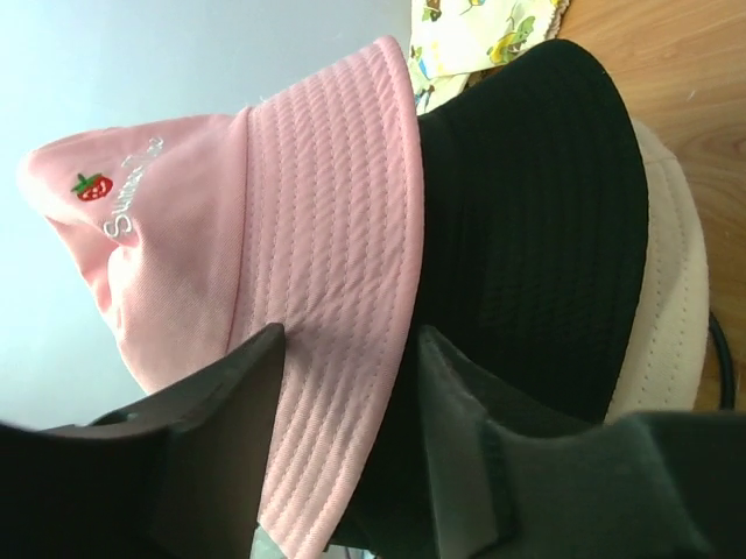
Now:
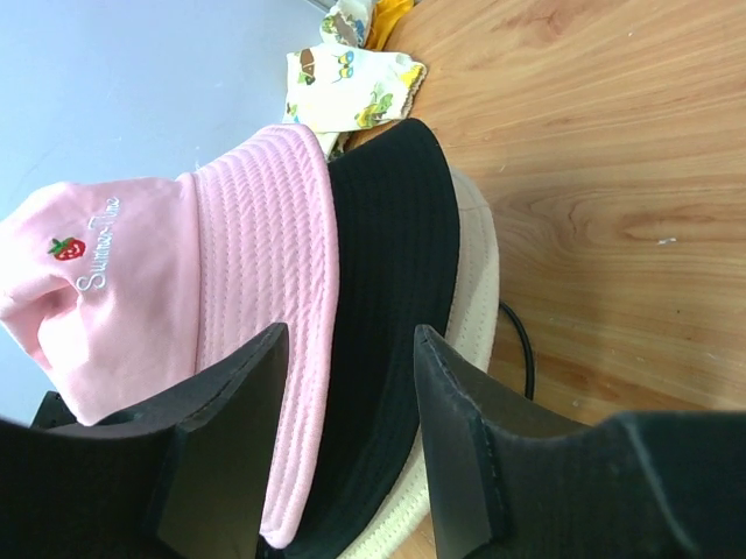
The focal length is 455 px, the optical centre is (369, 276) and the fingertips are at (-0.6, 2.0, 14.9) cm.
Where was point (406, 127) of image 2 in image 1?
[546, 48]
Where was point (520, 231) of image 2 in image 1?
[718, 183]
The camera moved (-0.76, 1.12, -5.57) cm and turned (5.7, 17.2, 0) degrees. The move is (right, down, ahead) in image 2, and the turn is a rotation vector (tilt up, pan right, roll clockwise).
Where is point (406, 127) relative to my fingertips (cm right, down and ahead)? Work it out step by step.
Match in image 1: (546, 48)
Lens distortion: small, but the point shifts too little to triangulate reliably
Depth by eye ≈ 26.2 cm
Right of the camera = (x - centre x) · depth / focal length = (406 - 369) · 26.2 / 455 = 2.1 cm
Down from the camera = (y - centre y) · depth / focal length = (127 - 276) · 26.2 / 455 = -8.6 cm
From the fingertips = (right, down, depth) - fingertips = (2.1, -8.6, 26.2) - (-0.6, 2.0, 14.9) = (2.7, -10.6, 11.3) cm
Between the fingers? no
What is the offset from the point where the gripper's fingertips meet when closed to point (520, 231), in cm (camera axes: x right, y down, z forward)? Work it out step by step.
Match in image 1: (718, 183)
Lens distortion: small, but the point shifts too little to triangulate reliably
Depth by eye ≈ 34.3 cm
Right of the camera = (x - centre x) · depth / focal length = (520 - 369) · 34.3 / 455 = 11.4 cm
Down from the camera = (y - centre y) · depth / focal length = (231 - 276) · 34.3 / 455 = -3.4 cm
From the fingertips = (right, down, depth) - fingertips = (11.4, -3.4, 34.3) - (-0.6, 2.0, 14.9) = (12.0, -5.4, 19.4) cm
Between the fingers? no
